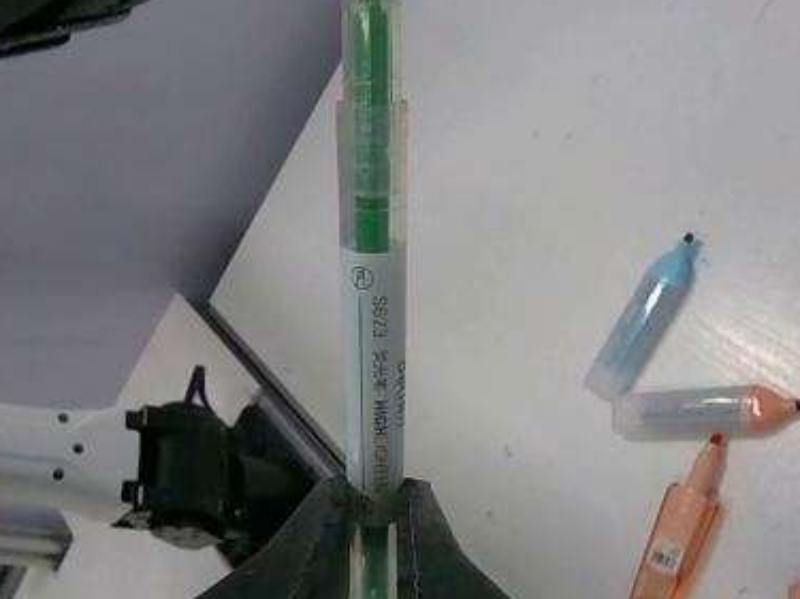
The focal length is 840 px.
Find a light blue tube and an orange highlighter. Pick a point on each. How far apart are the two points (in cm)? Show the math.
Light blue tube: at (656, 301), depth ≈ 46.7 cm
Orange highlighter: at (690, 506), depth ≈ 42.2 cm
Difference in the image plane ≈ 10.8 cm
Depth difference = 46.7 - 42.2 = 4.5 cm
Straight-line distance = √(difference in the image plane² + depth difference²) = √(10.8² + 4.5²) = 11.7 cm
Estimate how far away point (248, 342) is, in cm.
74.3
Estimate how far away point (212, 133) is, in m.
0.769
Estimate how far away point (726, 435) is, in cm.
42.9
